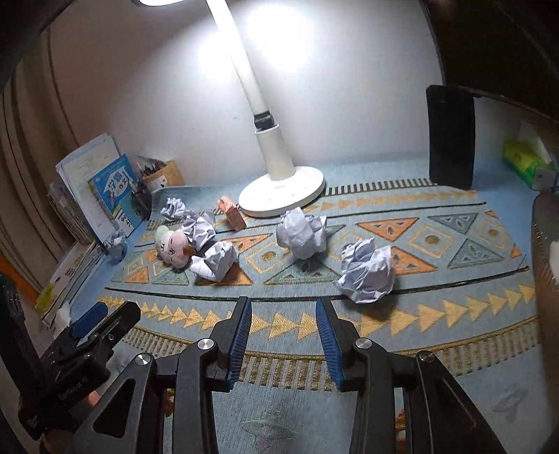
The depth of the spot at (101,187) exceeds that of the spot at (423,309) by 0.248 metres.
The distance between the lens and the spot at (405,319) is 0.150 metres.
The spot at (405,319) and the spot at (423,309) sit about 0.020 metres from each other.
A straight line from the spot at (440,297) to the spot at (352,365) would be 0.138 metres long.
